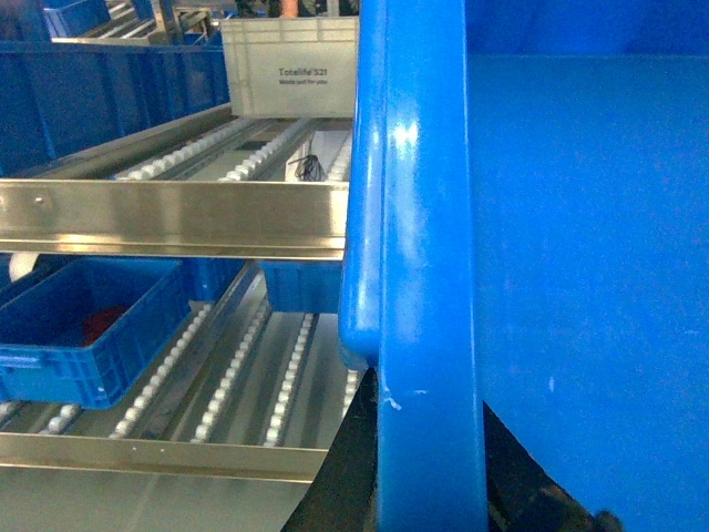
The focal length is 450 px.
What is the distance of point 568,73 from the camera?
0.26 metres

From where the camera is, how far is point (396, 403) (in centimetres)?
6.4

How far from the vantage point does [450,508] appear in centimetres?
6.0

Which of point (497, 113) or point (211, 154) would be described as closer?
point (497, 113)

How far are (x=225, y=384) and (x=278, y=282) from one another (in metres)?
0.37

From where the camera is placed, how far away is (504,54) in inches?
10.42

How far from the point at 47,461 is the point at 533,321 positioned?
1.05 meters

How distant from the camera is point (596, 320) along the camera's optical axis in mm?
221

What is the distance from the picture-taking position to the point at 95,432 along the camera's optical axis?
953 millimetres

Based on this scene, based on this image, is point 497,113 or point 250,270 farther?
point 250,270

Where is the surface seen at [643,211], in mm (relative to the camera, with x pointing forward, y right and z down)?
(237, 148, -35)

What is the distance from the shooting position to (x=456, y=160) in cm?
7.5

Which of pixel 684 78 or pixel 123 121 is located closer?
pixel 684 78

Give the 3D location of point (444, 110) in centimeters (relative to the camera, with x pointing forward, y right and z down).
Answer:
(7.8, 1.4, -2.9)

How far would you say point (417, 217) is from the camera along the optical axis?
0.238ft

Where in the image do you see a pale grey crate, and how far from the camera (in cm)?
(290,65), 105.6 cm

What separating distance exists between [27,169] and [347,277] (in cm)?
75.0

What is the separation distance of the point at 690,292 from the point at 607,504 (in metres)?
0.12

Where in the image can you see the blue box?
[90, 327]
